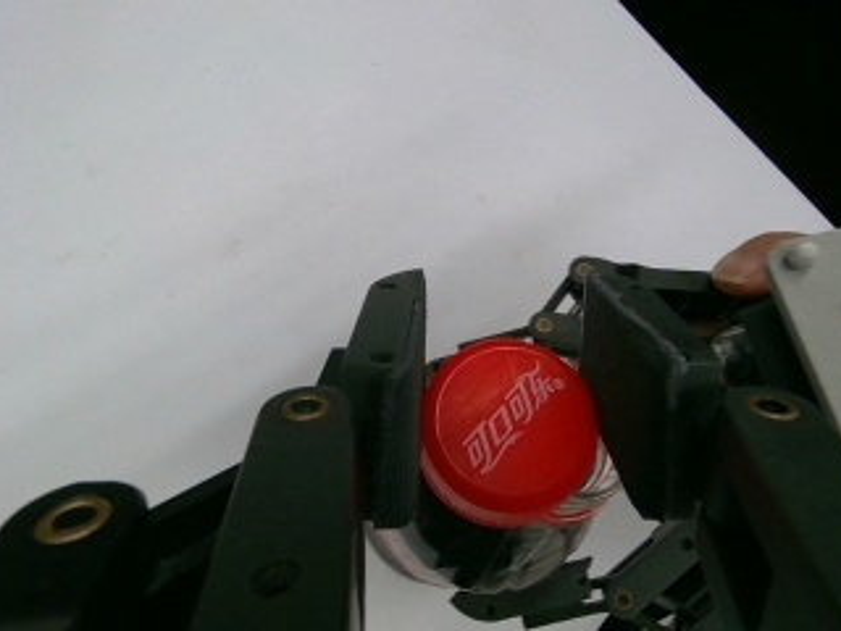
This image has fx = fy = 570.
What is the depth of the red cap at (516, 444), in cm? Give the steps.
Real size: about 3.2 cm
Edge pixels: (516, 340), (516, 529)
Apparent size = 529 - 340 = 189 px
Depth = focal length * real size / apparent size = 570 * 3.2 / 189 = 9.7 cm
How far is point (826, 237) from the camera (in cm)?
12.5
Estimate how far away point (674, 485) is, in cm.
8.3
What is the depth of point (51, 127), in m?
0.298
